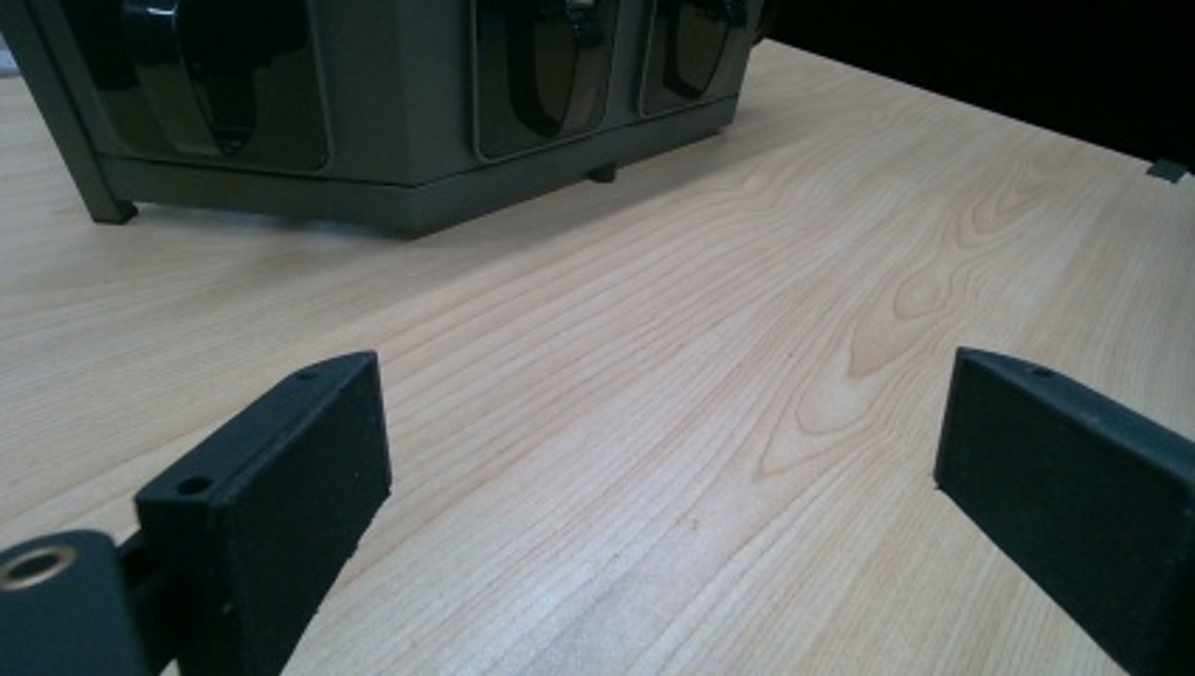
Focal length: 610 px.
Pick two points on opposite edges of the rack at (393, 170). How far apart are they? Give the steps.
Physical span ~ 36.3 cm
Opposite edges: (43, 116), (734, 116)
Span in the image = 734 - 43 = 691 px
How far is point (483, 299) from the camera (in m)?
0.254
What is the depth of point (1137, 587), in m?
0.067
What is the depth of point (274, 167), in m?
0.249
